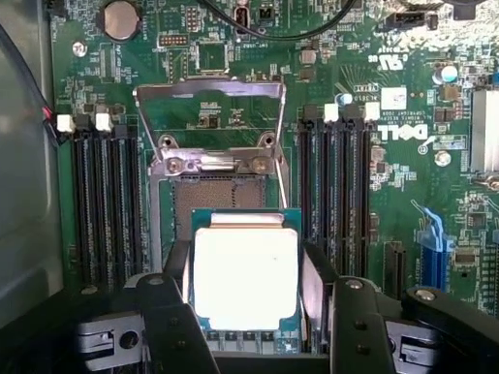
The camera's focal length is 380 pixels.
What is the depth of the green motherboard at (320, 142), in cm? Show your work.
True size ≈ 22.0 cm
Opposite edges: (68, 142), (472, 142)
Size in the image = 472 - 68 = 404 px
Depth = focal length × true size / size in the image = 380 × 22.0 / 404 = 20.7 cm
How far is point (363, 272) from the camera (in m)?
0.211
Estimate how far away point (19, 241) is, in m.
0.185
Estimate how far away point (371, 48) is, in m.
0.203
